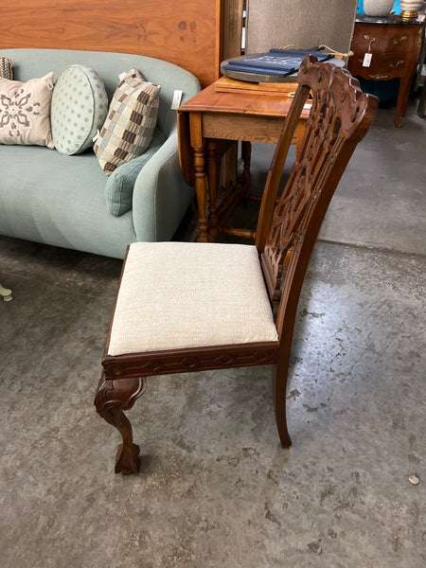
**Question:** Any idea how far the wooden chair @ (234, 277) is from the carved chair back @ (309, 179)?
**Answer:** Looks like 0.3 meters.

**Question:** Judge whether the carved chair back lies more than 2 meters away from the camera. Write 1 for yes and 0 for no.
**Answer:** 0

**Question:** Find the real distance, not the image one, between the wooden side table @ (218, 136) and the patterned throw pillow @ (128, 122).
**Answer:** 0.4 meters or so.

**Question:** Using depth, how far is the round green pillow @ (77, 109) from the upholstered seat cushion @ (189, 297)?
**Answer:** Approximately 1.3 meters.

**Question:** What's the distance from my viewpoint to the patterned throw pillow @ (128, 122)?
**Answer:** 2.2 meters.

